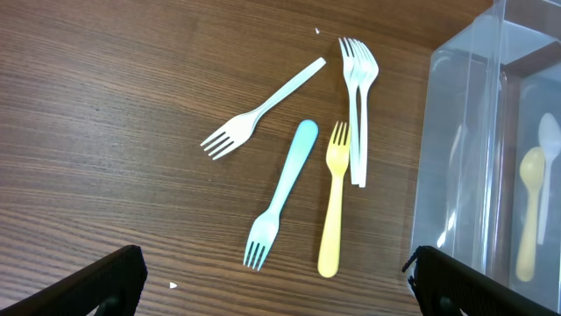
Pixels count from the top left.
1. Suppose the yellow fork @ (337, 149) gets towed away from the white fork @ (232, 134). Which side of the yellow fork @ (337, 149) is at the front, right or left?
Right
2. If a cursor that belongs on the yellow fork @ (337, 149) sat on the white fork @ (232, 134) instead, which way would it be off, left or right?
Left
